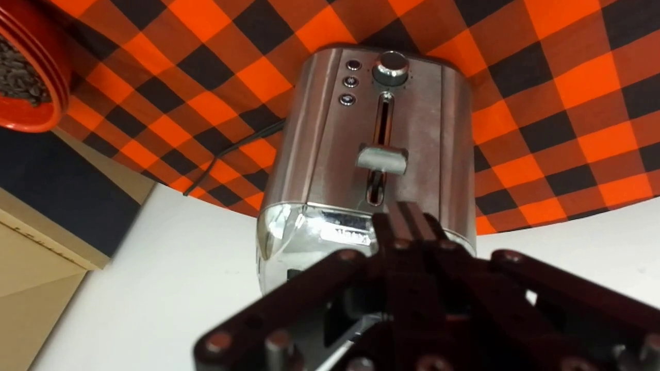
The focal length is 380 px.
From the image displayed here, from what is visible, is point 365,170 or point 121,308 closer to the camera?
point 365,170

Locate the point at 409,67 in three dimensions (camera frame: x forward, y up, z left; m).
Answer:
(0.283, 0.089, -0.058)

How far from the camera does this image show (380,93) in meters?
0.279

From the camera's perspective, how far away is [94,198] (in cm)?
83.9

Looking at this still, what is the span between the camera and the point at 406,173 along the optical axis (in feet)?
0.802

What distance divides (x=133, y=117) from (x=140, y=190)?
22.09 inches

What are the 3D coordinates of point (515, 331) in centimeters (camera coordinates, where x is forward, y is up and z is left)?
(8.3, -3.2, -4.0)

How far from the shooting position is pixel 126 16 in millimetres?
339

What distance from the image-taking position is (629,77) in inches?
11.90

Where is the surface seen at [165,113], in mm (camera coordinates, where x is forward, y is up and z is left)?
(430, 83, 188)

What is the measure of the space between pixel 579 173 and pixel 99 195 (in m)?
0.901

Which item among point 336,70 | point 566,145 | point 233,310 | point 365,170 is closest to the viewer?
point 365,170

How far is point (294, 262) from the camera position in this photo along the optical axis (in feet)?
0.818

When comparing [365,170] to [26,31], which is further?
[26,31]

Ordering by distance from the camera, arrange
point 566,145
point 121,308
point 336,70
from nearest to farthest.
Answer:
point 336,70
point 566,145
point 121,308

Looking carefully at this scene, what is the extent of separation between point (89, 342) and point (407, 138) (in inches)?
32.46

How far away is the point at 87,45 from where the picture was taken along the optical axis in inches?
14.67

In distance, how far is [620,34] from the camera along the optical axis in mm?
279

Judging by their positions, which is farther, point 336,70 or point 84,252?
point 84,252

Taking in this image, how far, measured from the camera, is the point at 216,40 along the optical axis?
1.121ft

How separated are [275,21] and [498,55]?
0.609 ft

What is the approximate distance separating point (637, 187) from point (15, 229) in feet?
3.276

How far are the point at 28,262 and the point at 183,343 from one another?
0.375 meters
